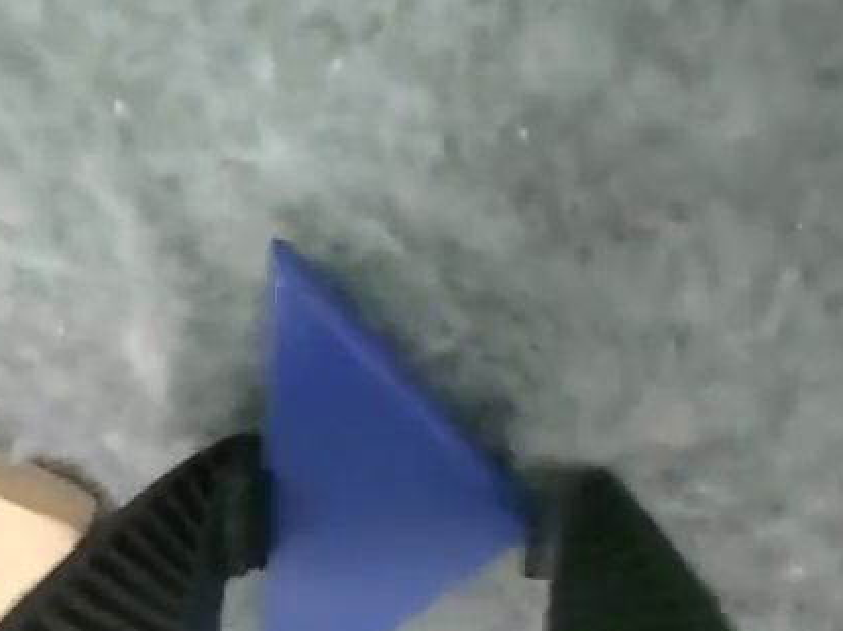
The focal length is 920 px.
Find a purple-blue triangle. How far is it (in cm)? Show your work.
Pixel: (391, 507)
Edges: (270, 481), (509, 485)
Size in pixels = sqrt((509 - 270)**2 + (485 - 481)**2) = 239 px
True size ~ 3.0 cm
Distance = focal length * true size / size in pixels = 920 * 3.0 / 239 = 11.5 cm
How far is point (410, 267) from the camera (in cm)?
11.0
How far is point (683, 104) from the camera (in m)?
0.102
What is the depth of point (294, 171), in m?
0.106
